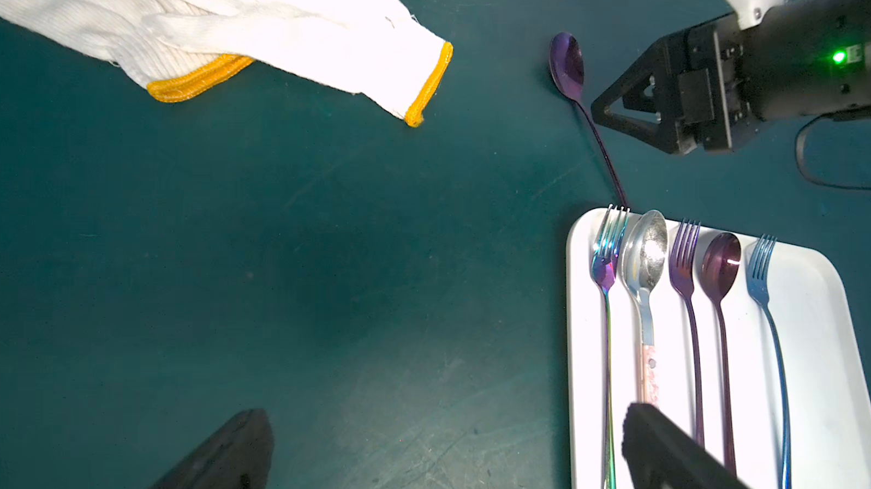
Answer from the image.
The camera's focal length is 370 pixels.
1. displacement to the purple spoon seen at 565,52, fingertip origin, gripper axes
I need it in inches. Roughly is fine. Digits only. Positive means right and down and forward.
(+4, -2, +11)
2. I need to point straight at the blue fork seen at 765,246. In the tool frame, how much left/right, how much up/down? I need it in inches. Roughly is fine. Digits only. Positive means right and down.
(+11, +4)
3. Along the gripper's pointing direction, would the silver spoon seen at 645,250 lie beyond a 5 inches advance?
yes
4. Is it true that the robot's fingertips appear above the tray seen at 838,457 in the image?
yes
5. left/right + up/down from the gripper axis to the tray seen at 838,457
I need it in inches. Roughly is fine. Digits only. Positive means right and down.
(+13, +9)
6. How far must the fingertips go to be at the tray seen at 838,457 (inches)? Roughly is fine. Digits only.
16
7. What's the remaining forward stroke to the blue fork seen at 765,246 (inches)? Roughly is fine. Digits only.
9
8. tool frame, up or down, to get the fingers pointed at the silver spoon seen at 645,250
down
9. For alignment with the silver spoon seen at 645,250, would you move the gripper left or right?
right
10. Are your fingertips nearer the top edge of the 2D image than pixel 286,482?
yes
